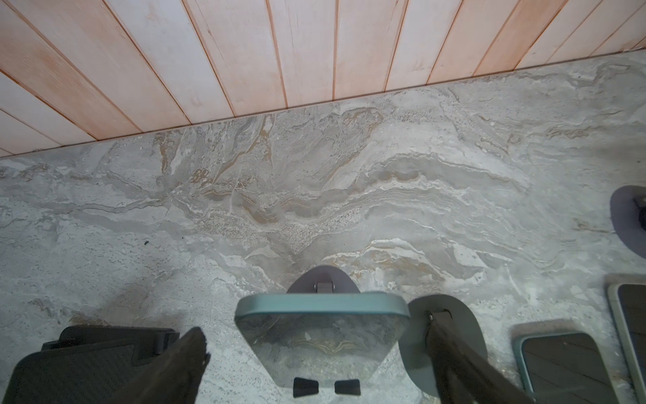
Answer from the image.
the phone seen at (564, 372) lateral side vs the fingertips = right
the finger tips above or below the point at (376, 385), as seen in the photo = above
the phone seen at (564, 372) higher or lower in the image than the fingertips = lower
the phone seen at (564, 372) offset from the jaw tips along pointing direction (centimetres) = 5.6
